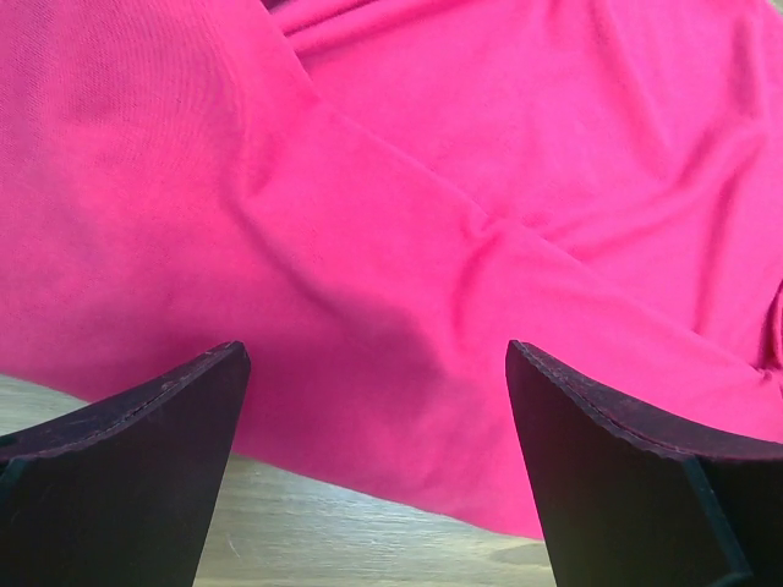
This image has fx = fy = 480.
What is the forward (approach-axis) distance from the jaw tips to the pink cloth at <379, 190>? Approximately 2.4 in
